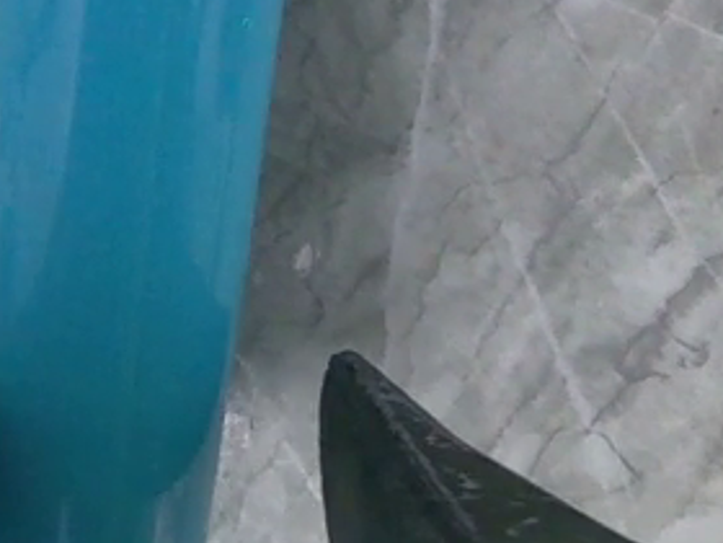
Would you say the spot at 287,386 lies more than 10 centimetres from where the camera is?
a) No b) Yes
b) Yes
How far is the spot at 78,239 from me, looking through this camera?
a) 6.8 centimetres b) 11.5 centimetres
b) 11.5 centimetres
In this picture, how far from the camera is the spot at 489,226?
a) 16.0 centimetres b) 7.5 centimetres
a) 16.0 centimetres
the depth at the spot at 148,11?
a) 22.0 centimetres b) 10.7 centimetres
b) 10.7 centimetres
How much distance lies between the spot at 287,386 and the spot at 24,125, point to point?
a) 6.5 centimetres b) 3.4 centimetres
a) 6.5 centimetres
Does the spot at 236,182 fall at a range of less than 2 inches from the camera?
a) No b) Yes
a) No
